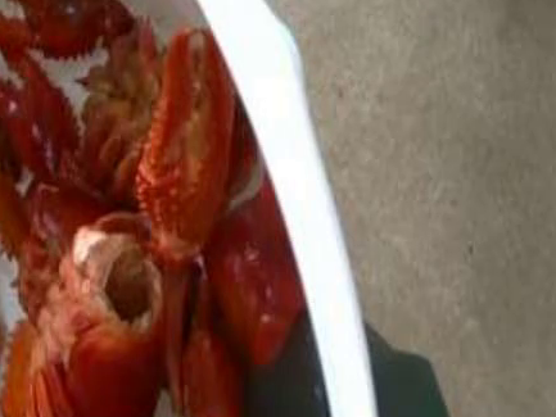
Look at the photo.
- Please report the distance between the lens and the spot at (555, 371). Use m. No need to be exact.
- I'd estimate 0.65 meters.
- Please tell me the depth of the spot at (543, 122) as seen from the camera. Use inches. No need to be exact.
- Roughly 26 inches from the viewpoint.
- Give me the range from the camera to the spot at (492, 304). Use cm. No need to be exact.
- 69 centimeters or so.
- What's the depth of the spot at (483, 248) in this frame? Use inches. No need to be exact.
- The depth is 27 inches.
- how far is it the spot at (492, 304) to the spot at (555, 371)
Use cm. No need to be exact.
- That's roughly 8 centimeters.
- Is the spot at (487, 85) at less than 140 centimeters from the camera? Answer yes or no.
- yes
